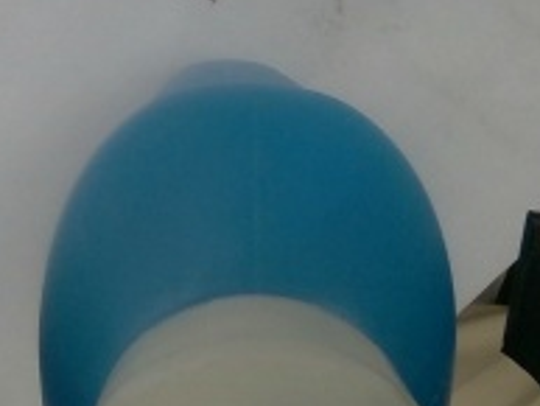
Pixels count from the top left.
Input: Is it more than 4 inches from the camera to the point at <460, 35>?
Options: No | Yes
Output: Yes
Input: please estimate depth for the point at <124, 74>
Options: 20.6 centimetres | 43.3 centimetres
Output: 20.6 centimetres
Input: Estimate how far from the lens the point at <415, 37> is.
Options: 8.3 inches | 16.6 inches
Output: 8.3 inches
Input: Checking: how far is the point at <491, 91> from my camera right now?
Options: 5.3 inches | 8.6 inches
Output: 8.6 inches
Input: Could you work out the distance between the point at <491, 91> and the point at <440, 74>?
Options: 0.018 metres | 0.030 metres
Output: 0.018 metres
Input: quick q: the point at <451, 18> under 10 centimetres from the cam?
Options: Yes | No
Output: No
